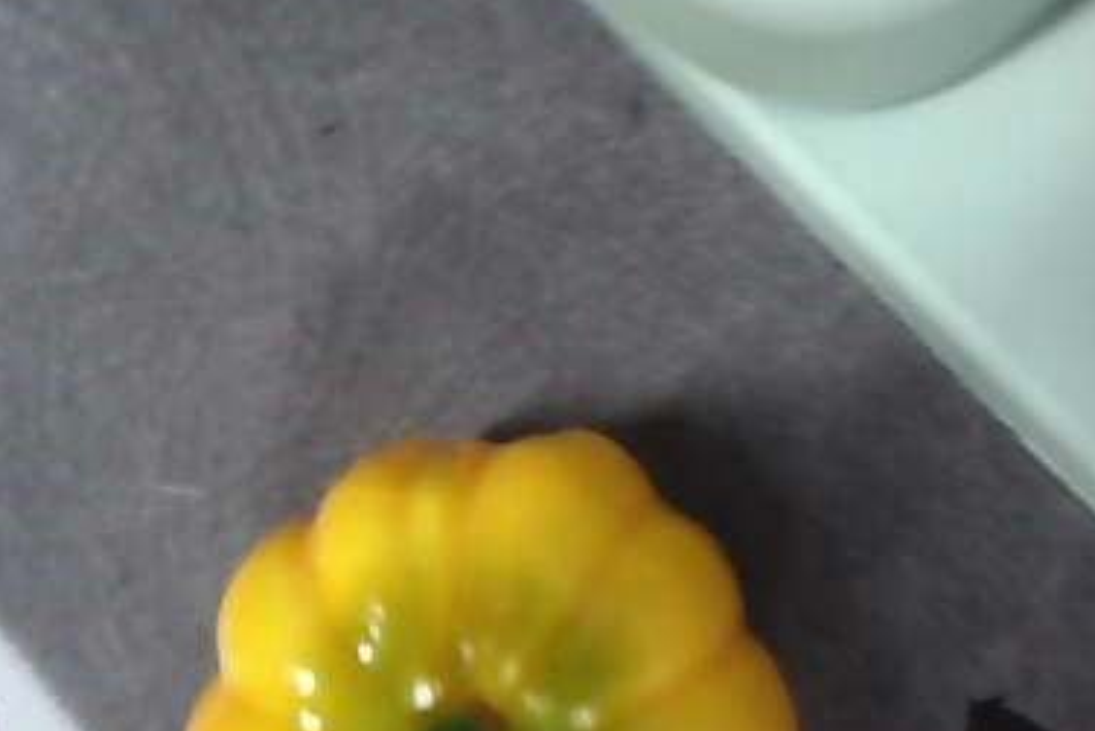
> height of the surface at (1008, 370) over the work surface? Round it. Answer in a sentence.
Relative to the work surface, the height of the surface at (1008, 370) is 0.05 m.
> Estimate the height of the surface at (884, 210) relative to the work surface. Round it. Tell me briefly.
The surface at (884, 210) is 0.06 m above the work surface.
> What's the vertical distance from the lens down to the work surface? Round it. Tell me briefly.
The lens's height over the work surface is 0.21 m.
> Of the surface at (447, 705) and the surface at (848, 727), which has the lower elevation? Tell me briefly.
The one that's lower is the surface at (848, 727).
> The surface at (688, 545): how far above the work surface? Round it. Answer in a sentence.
Measured up from the work surface, the surface at (688, 545) is at 0.04 m.
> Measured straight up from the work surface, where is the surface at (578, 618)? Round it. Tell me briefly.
The surface at (578, 618) is 0.05 m above the work surface.
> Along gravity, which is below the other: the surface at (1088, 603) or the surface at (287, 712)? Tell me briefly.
The one that's lower is the surface at (1088, 603).
